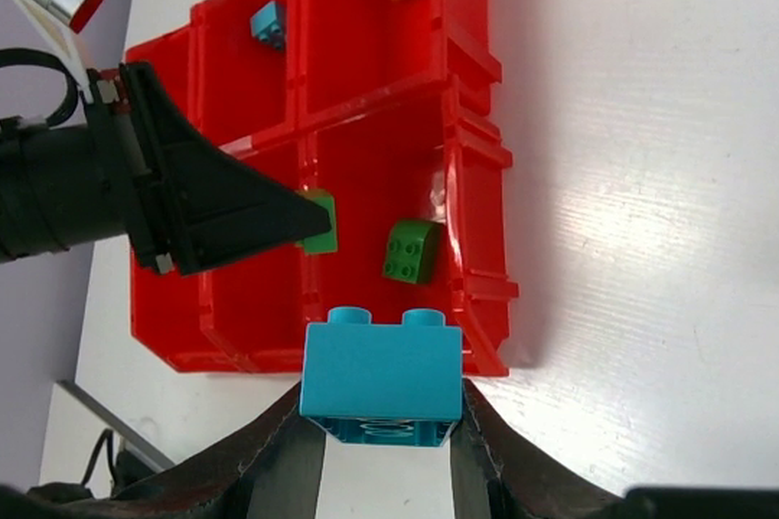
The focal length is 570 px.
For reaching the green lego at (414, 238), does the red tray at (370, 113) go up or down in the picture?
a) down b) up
a)
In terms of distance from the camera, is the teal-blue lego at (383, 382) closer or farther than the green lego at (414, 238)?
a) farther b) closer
b)
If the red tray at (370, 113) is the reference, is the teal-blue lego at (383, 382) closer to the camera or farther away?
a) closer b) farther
a)
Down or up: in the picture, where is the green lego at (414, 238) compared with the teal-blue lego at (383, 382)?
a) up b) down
a)
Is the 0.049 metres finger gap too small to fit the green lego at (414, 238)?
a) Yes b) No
b)
